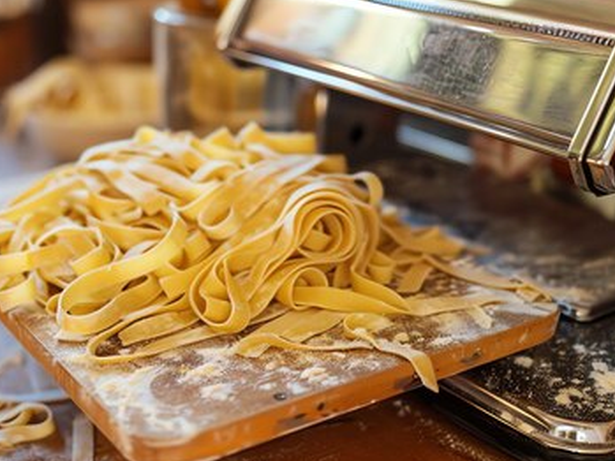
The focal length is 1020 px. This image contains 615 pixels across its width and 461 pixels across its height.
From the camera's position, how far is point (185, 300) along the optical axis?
0.80 metres

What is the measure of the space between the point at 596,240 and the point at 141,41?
43.3 inches

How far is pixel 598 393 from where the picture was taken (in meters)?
0.80

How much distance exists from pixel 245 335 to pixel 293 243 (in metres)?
0.09

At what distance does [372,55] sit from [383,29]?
25 millimetres

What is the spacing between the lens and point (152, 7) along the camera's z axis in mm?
1913

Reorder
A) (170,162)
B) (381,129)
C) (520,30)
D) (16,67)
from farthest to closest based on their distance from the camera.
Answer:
(16,67), (381,129), (170,162), (520,30)

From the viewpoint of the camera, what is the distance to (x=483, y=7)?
0.86 m

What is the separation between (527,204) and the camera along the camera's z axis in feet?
3.71

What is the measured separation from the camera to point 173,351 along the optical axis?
758mm

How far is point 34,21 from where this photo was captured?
2192mm

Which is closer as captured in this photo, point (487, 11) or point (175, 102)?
point (487, 11)

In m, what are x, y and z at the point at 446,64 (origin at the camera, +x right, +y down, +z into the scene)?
(0.12, -0.14, 0.85)

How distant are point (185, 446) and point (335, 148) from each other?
1.87 ft

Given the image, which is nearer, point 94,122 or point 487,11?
point 487,11

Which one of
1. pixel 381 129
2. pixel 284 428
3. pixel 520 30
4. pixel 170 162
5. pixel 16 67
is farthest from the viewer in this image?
pixel 16 67

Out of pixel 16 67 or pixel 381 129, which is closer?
pixel 381 129

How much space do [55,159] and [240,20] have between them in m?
0.56

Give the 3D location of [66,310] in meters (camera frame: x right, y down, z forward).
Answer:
(-0.19, 0.06, 0.78)

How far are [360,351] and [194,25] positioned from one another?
720 millimetres

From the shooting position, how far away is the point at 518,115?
2.56ft

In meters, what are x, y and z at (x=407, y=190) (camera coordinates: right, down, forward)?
(0.11, -0.04, 1.15)

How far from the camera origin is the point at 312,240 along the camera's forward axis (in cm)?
84
